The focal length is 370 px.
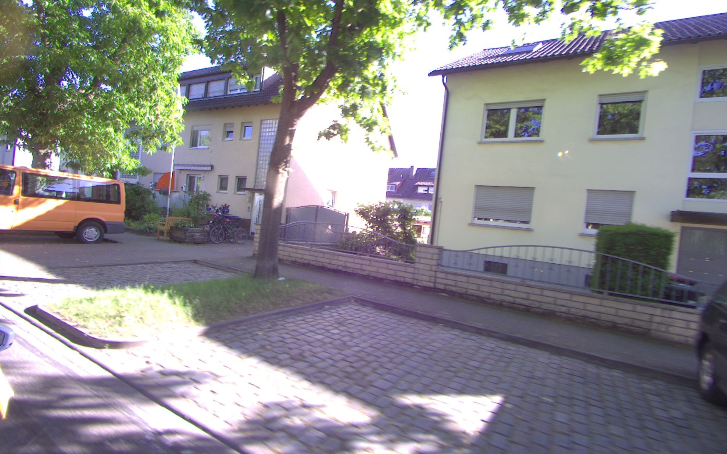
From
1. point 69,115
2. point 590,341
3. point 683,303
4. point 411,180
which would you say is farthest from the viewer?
point 411,180

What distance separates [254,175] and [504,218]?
12474 millimetres

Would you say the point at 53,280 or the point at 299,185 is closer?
the point at 53,280

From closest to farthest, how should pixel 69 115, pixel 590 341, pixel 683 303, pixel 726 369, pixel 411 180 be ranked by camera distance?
pixel 726 369
pixel 590 341
pixel 683 303
pixel 69 115
pixel 411 180

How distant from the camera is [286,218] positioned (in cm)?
1800

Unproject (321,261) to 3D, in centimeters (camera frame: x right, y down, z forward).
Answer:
(-123, 66, 1044)

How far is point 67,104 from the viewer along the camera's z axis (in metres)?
11.3

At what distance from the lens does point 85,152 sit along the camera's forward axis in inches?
488

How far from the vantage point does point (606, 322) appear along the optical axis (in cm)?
693

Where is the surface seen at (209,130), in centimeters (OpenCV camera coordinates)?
(-884, -585, 2126)

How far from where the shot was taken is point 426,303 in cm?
751

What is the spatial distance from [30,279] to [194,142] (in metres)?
17.2

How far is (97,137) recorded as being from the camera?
450 inches

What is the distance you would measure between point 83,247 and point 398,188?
52.1 m

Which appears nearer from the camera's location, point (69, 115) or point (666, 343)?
point (666, 343)

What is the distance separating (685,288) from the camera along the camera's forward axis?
682 cm

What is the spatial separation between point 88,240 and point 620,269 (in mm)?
13876

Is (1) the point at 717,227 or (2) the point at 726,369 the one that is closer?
(2) the point at 726,369

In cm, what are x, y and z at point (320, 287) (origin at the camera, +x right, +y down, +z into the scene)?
(-89, 97, 752)

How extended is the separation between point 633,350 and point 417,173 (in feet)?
190

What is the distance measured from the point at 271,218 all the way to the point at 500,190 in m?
8.72

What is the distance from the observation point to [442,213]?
45.3 feet

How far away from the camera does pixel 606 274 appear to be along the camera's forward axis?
7.16 metres
